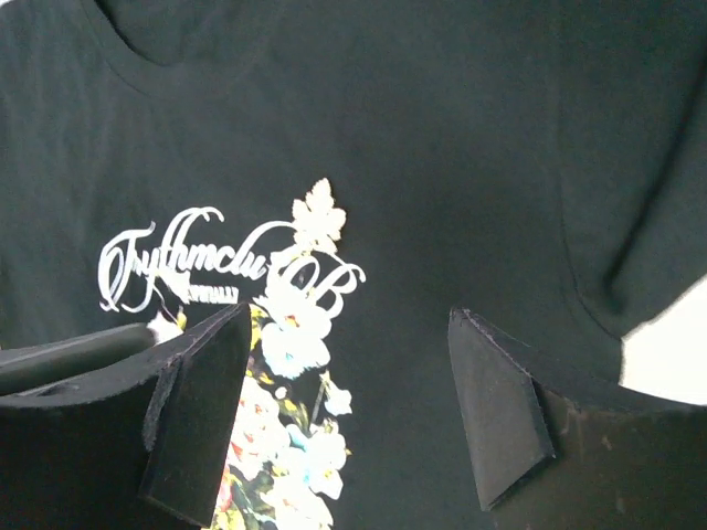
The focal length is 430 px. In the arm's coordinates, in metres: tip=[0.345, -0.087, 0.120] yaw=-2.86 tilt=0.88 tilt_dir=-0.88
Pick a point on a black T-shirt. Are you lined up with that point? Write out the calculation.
Black T-shirt: pixel (351, 168)
Where the gripper would land if it went straight down: (426, 283)
Error right in the image ≈ -0.045 m
Error up in the image ≈ 0.064 m
Image right, in the arm's axes = (cos(yaw), sin(yaw)) = (cos(-2.86), sin(-2.86)) = (-0.961, -0.278)
Image up, in the arm's axes = (-sin(yaw), cos(yaw)) = (0.278, -0.961)
Move = error right · image right + error up · image up = -0.045 · (-0.961, -0.278) + 0.064 · (0.278, -0.961) = (0.061, -0.049) m
Target = tip + move = (0.345, -0.087) + (0.061, -0.049) = (0.406, -0.136) m
Distance to move = √(0.061² + (-0.049)²) = 0.078 m
Lined up (within 0.02 m)? 0.078 ≥ 0.02, so no
